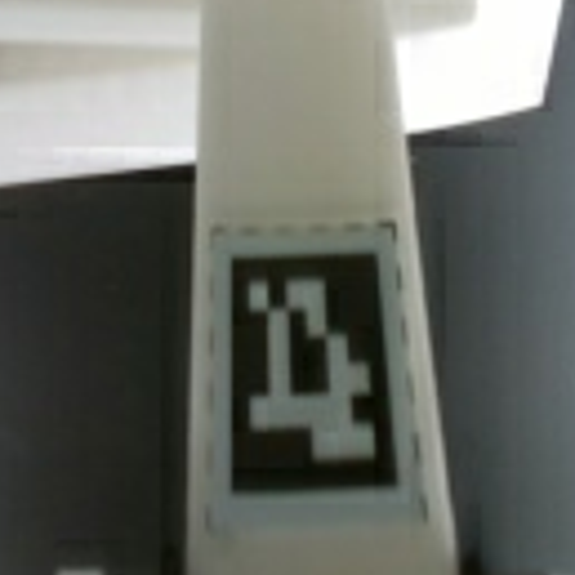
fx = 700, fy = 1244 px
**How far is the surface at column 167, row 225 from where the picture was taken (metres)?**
0.248 metres

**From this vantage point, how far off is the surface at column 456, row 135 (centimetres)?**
23.2 centimetres

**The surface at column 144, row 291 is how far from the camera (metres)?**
0.265 metres

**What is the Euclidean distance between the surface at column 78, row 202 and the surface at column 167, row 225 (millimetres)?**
31 millimetres

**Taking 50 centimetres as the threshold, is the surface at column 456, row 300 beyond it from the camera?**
No

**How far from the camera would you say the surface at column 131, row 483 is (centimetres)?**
33.2 centimetres

